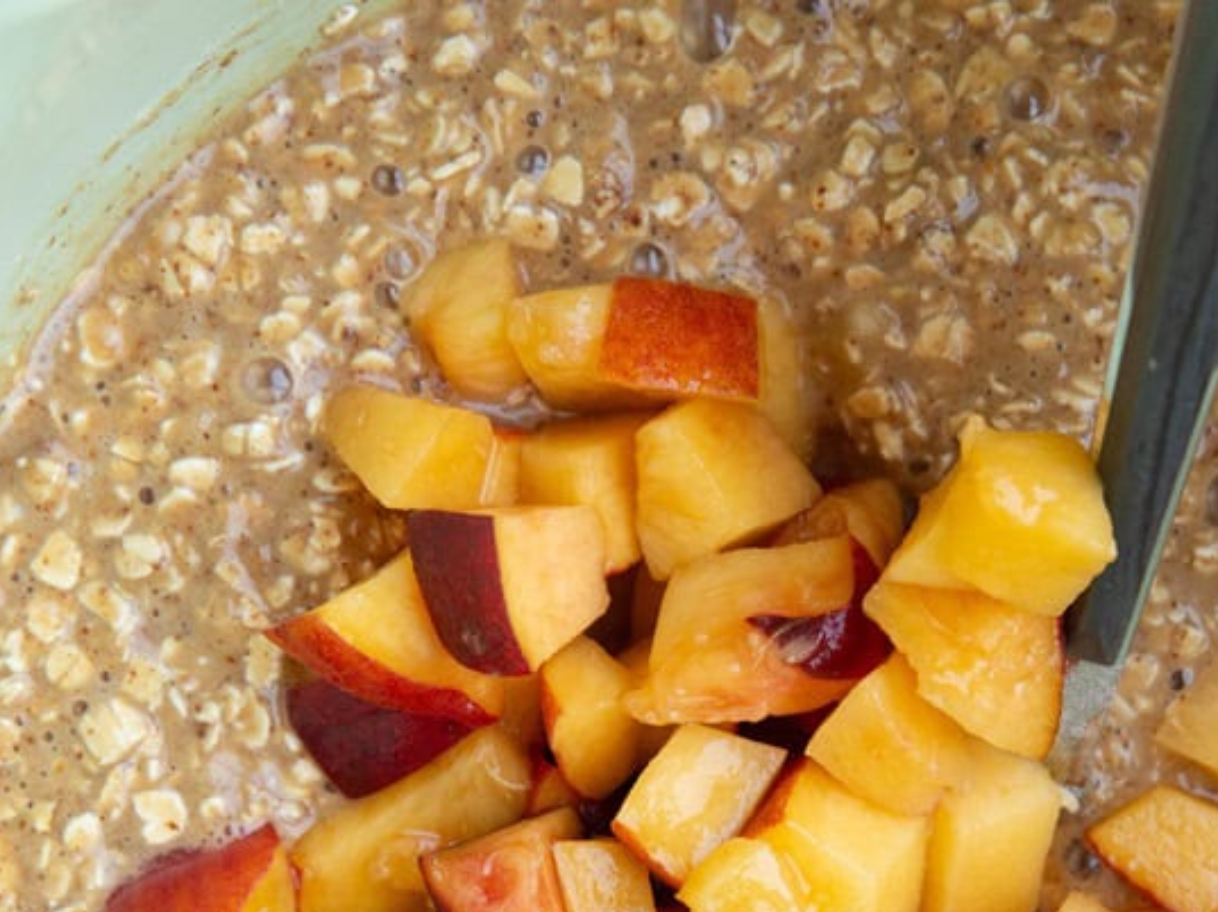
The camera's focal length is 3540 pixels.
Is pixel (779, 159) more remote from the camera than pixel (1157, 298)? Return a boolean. True
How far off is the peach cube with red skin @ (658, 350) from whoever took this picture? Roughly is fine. About 343 mm
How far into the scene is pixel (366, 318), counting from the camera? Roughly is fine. About 348 mm
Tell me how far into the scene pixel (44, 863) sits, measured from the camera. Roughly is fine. About 346 mm
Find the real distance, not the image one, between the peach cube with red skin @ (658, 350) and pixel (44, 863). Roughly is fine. About 78 mm
